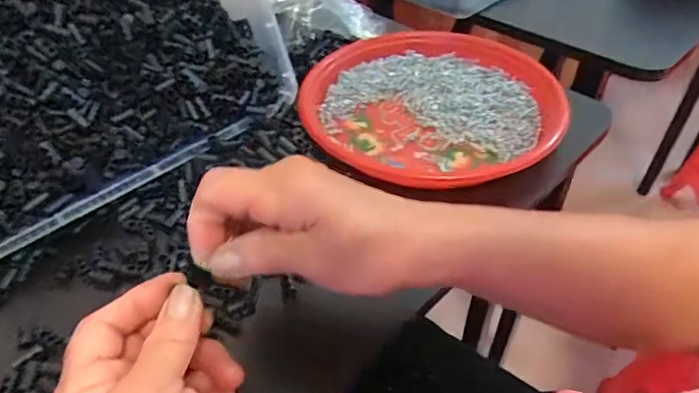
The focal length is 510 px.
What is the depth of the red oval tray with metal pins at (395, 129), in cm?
47.8
